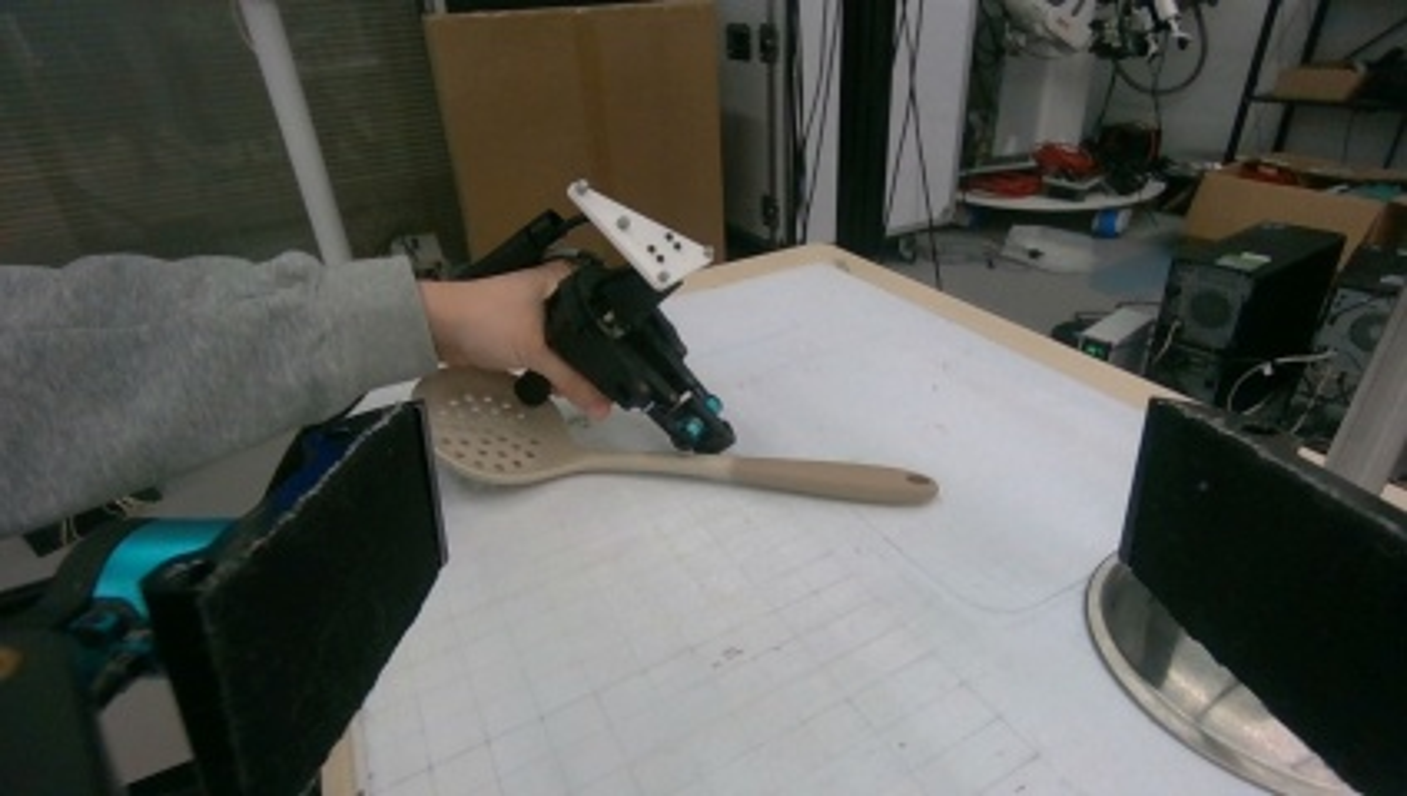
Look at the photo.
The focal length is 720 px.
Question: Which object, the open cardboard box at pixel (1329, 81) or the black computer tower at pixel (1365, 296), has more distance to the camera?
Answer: The open cardboard box.

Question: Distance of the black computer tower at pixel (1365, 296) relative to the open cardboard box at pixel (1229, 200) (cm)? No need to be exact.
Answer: 110cm.

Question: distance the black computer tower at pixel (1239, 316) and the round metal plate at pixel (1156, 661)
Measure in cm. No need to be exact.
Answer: 150cm.

